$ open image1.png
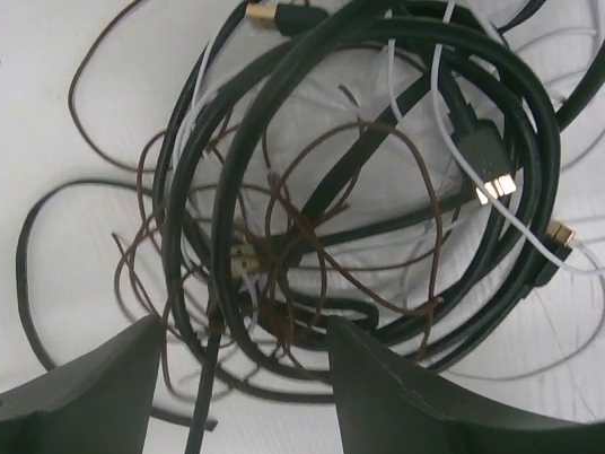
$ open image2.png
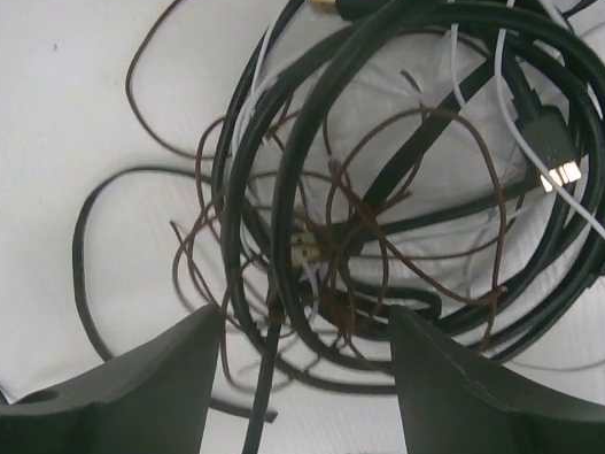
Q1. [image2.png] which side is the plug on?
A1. right

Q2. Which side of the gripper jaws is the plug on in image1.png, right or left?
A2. right

